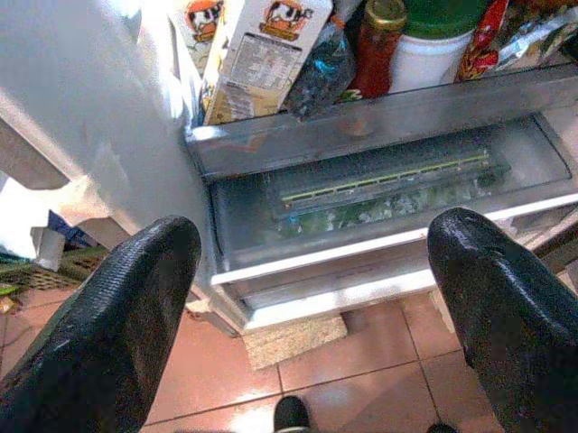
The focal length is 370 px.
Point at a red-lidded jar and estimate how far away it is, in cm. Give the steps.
Position in the image: (384, 18)
Edges: (357, 43), (394, 51)
Size in pixels = sqrt((394 - 357)**2 + (51 - 43)**2) = 38 px
True size ~ 3.5 cm
Depth = focal length * true size / size in pixels = 370 * 3.5 / 38 = 34.1 cm
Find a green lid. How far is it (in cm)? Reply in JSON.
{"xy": [432, 18], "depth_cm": 32.9}
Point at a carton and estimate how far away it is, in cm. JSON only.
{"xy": [264, 41], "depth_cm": 29.6}
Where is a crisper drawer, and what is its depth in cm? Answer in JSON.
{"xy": [340, 223], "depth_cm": 45.1}
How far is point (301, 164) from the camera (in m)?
0.466
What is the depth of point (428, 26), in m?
0.331
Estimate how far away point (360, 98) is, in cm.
37.9
